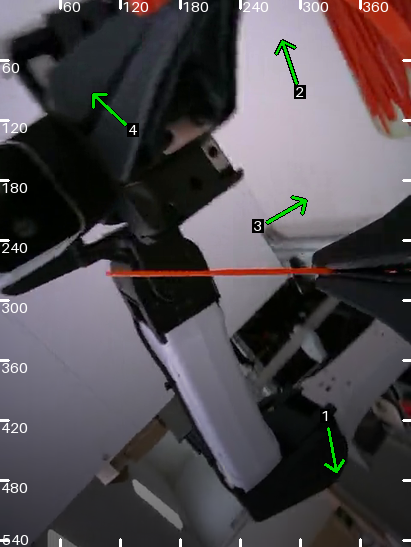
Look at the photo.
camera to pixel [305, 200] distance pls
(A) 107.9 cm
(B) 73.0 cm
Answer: (B)
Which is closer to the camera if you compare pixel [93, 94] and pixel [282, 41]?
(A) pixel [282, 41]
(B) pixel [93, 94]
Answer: (B)
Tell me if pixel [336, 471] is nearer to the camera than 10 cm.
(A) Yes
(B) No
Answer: (B)
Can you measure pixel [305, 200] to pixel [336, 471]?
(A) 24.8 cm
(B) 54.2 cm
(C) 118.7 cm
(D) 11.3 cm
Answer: (B)
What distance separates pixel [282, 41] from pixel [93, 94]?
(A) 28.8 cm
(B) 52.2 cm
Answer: (B)
